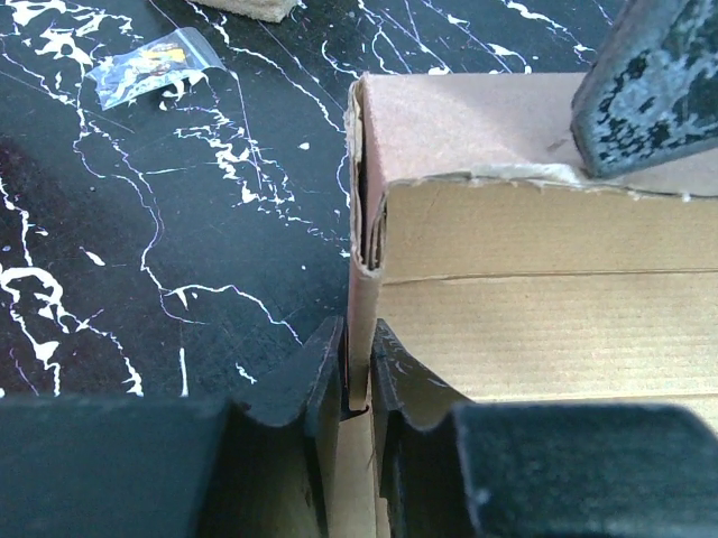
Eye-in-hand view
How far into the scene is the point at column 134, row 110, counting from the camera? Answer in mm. 214 mm
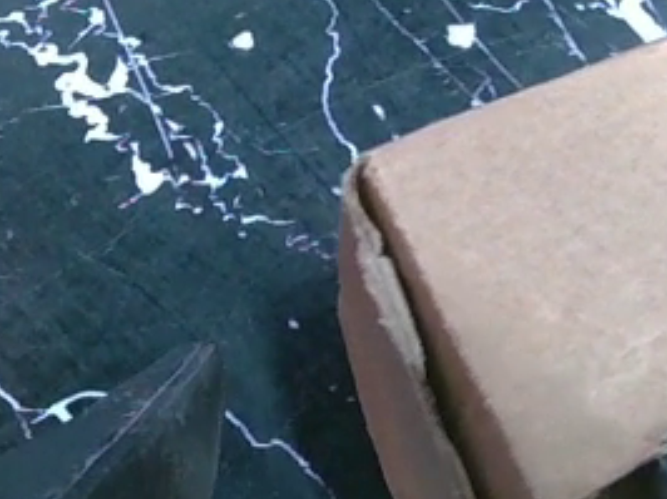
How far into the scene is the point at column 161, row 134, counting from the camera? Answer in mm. 213 mm
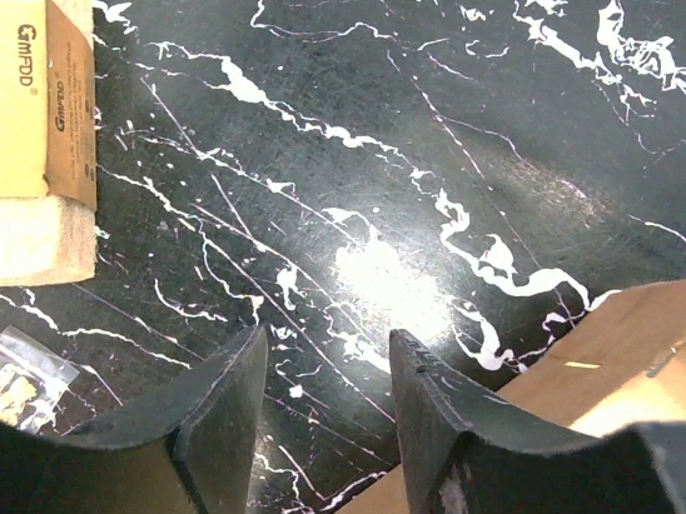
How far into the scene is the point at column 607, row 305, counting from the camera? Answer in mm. 251 mm
